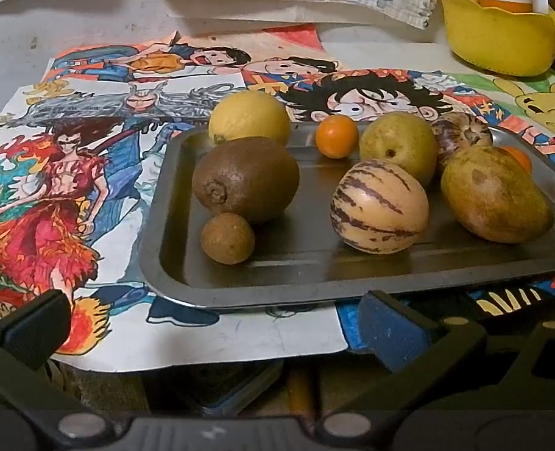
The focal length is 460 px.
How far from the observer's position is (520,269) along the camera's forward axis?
0.725ft

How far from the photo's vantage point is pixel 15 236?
25.4 cm

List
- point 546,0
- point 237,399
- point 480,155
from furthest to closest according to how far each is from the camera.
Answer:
point 546,0
point 480,155
point 237,399

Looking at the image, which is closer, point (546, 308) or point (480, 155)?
point (546, 308)

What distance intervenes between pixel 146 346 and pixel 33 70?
0.56 meters

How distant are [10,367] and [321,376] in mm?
157

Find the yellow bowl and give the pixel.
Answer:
(502, 36)

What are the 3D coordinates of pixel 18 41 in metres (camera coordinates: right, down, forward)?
(-0.373, -0.265, 0.538)

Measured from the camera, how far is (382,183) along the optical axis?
22.4cm

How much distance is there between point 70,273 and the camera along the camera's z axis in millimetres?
232

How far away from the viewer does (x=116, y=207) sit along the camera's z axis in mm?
287

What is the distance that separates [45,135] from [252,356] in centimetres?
26.6

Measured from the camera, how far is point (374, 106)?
0.43m

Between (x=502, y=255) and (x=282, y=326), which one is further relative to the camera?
(x=502, y=255)

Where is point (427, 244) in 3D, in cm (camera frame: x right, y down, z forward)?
(9.1, 1.3, 26.3)

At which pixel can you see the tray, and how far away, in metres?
(173, 188), 0.278 metres

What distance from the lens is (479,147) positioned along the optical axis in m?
0.25

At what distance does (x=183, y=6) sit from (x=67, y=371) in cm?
51.6

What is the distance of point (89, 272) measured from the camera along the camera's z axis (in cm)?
23.5
